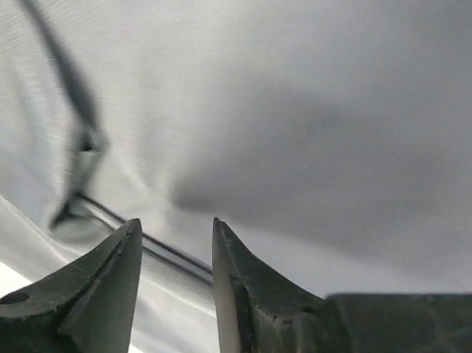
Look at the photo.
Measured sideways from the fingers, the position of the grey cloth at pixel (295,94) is 3.8 centimetres right.
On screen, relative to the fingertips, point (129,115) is higher.
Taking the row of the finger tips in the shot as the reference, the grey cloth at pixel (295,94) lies above it.
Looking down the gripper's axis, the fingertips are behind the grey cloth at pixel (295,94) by 1.6 centimetres.
